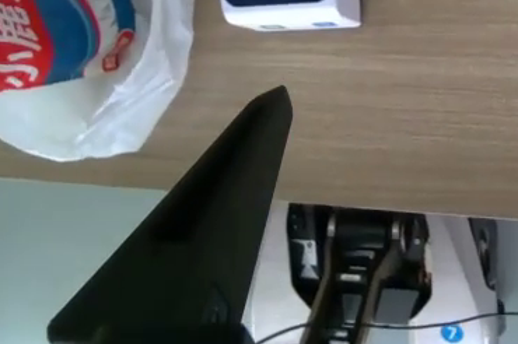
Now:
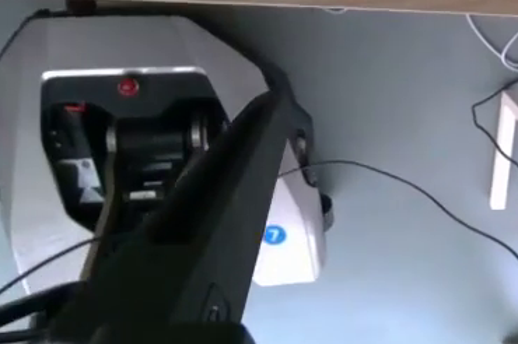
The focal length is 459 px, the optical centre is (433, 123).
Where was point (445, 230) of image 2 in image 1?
out of view
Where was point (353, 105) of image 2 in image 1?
out of view
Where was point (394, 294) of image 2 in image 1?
out of view
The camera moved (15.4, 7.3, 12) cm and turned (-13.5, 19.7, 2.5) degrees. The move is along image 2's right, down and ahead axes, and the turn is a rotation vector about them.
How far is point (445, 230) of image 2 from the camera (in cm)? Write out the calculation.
Same point in image 1: out of view, so can't triangulate
Depth by eye ≈ 115.0 cm
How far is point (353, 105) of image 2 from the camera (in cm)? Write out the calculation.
Same point in image 1: out of view, so can't triangulate
Depth by eye ≈ 100.3 cm
